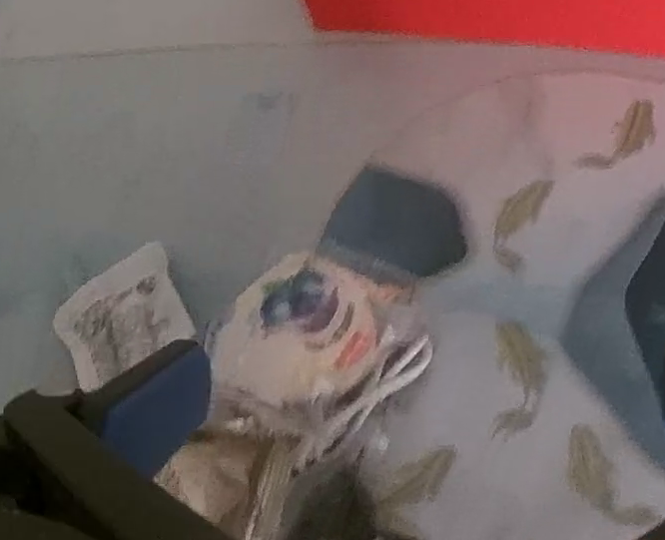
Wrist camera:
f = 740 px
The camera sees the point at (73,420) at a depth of 8.9 centimetres.
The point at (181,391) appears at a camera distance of 11.7 centimetres.
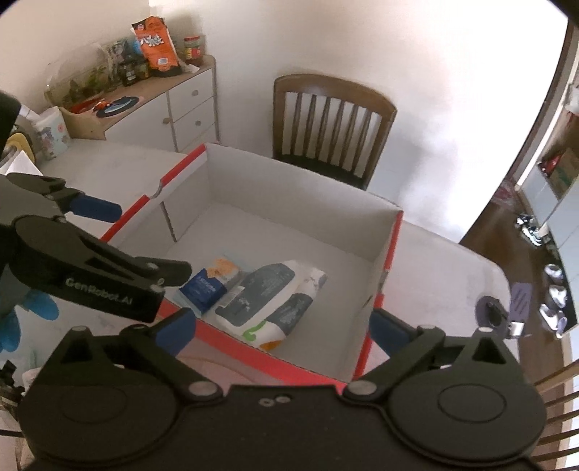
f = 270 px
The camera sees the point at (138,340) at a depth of 7.9 centimetres.
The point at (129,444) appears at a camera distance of 3.4 centimetres.
